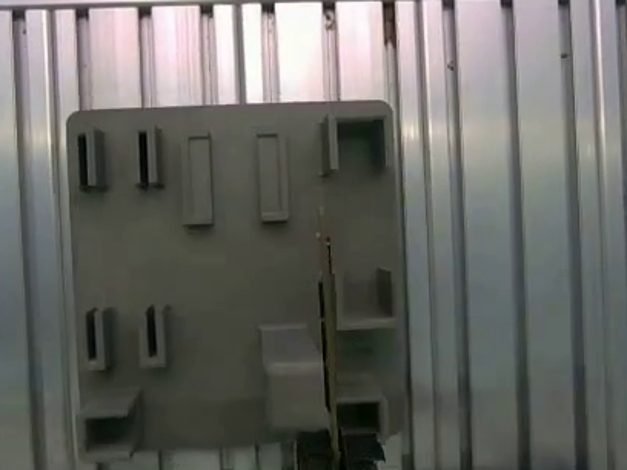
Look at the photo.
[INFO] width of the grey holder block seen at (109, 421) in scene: 1.5 inches
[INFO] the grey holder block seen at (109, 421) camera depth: 14.2 inches
